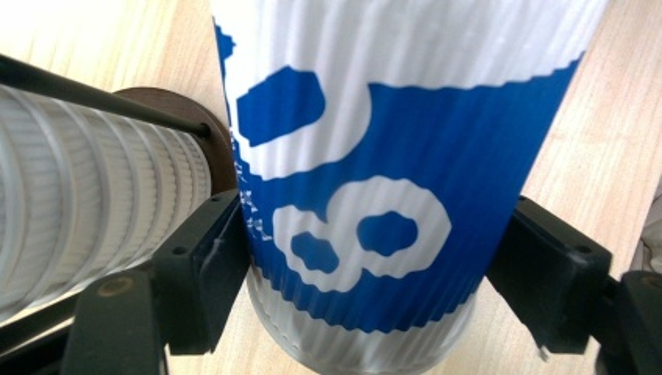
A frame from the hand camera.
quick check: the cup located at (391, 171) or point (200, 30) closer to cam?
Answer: The cup located at (391, 171)
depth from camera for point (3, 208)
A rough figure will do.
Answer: Around 80 mm
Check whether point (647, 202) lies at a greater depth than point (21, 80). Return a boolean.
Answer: True
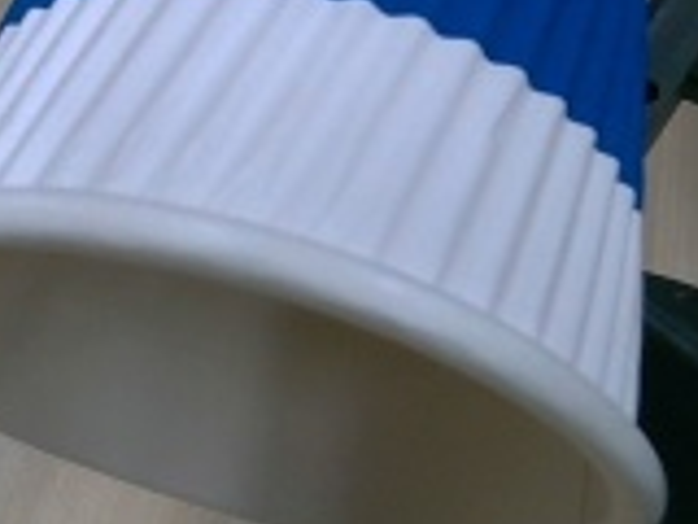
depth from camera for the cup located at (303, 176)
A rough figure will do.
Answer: Around 54 mm
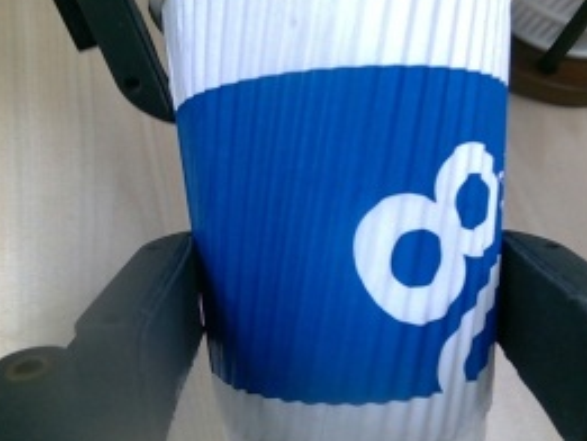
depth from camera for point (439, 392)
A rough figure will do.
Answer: Around 74 mm
